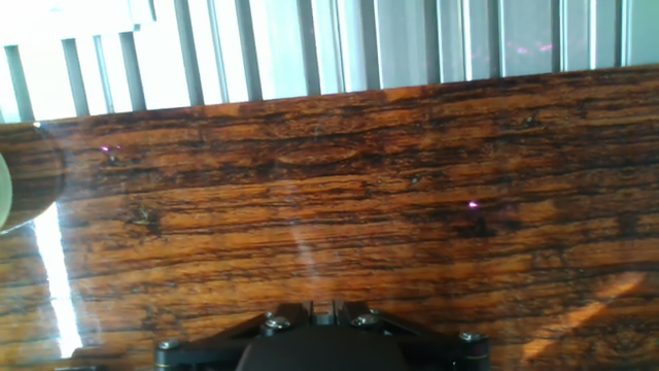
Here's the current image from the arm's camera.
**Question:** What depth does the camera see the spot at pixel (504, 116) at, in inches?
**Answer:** 12.3

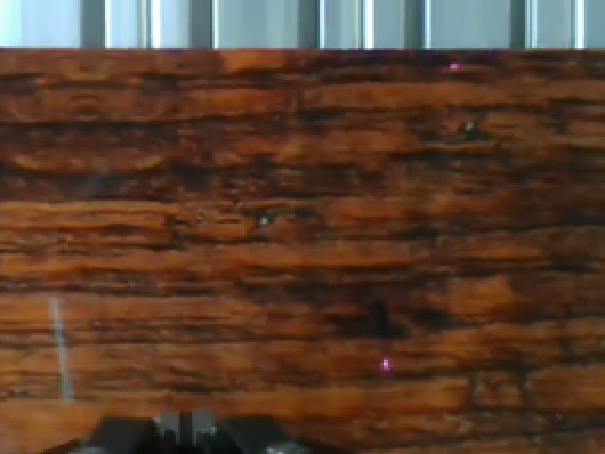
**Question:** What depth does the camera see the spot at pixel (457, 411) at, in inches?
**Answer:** 16.0

